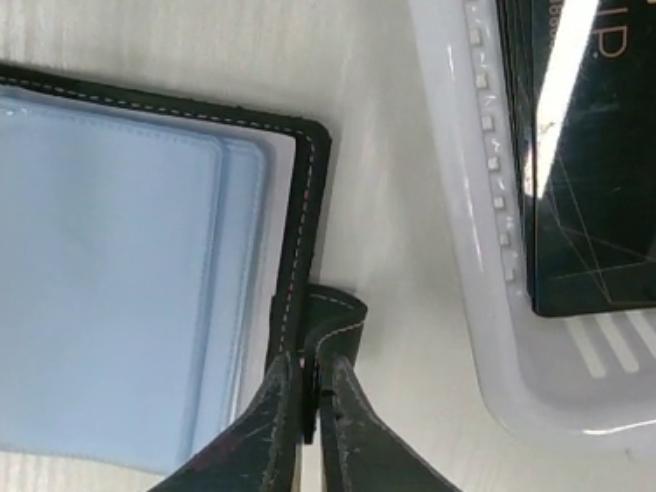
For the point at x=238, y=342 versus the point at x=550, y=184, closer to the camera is the point at x=550, y=184.
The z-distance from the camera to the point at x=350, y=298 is one hundred seventy-four millimetres.
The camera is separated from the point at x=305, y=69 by one hundred fifty-six millimetres.
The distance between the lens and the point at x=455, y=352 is one hundred seventy-eight millimetres.
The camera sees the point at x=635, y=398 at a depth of one hundred forty-five millimetres.
